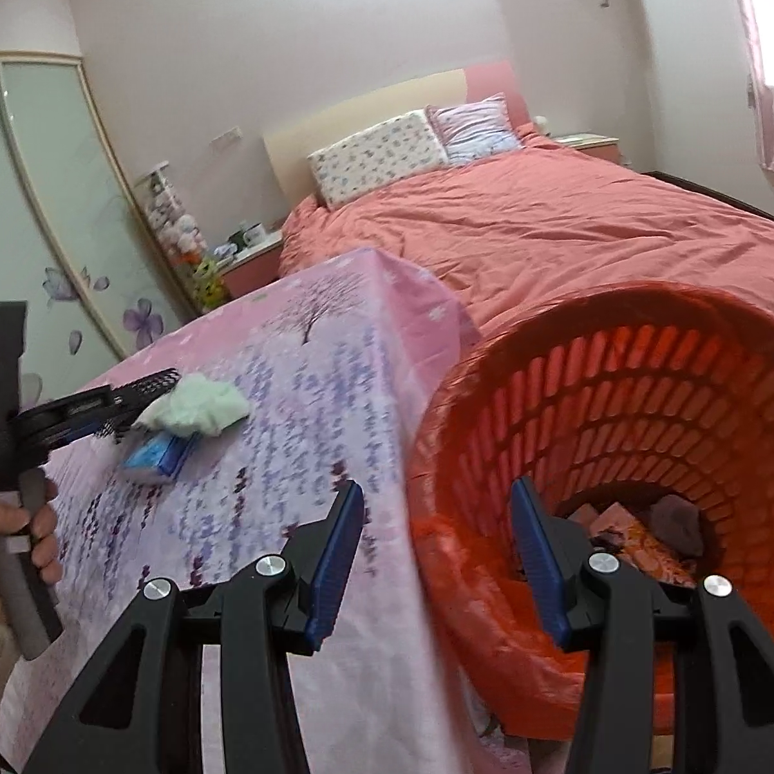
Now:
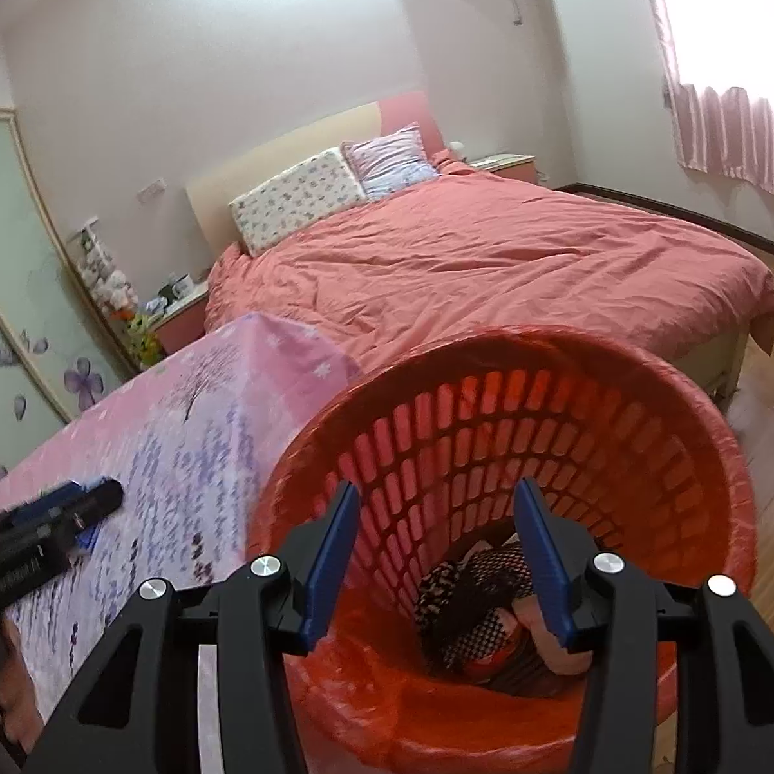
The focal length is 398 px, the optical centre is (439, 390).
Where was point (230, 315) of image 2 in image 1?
[310, 263]
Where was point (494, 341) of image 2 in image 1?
[657, 293]
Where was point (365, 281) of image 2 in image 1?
[454, 240]
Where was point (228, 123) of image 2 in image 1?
[310, 78]
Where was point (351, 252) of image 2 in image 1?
[437, 212]
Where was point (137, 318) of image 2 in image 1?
[204, 263]
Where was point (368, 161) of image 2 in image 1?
[452, 126]
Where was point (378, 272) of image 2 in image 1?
[468, 233]
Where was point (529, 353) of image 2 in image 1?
[687, 309]
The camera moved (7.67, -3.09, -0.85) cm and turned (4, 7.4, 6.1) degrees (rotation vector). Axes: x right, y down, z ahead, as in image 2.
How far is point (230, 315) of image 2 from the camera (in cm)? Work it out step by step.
Same point in image 1: (310, 263)
Lens distortion: too large to triangulate
Depth by eye ≈ 124.0 cm
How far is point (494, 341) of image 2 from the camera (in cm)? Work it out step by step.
Same point in image 1: (657, 293)
Lens distortion: too large to triangulate
Depth by eye ≈ 28.5 cm
